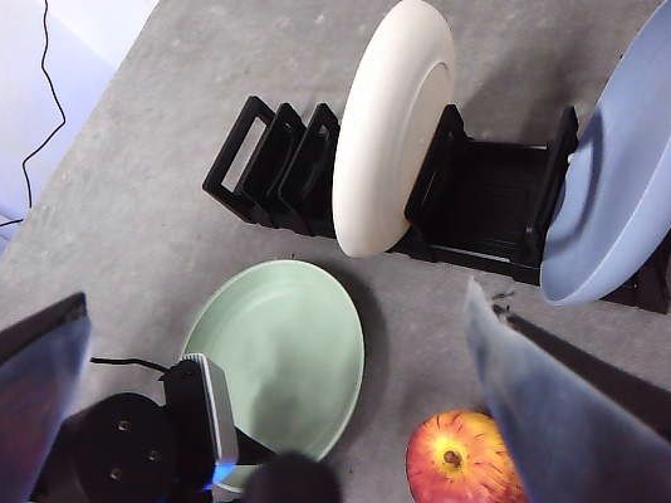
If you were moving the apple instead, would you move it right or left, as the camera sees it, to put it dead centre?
left

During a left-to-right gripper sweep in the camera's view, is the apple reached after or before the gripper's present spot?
after

